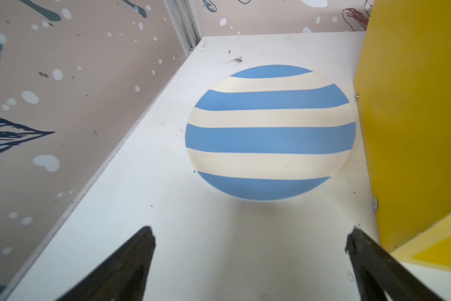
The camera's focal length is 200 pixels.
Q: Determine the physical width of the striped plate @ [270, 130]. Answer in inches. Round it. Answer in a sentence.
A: The width across the striped plate @ [270, 130] works out to 8 inches.
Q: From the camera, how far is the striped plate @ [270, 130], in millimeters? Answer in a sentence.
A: The striped plate @ [270, 130] is at a depth of 238 millimeters.
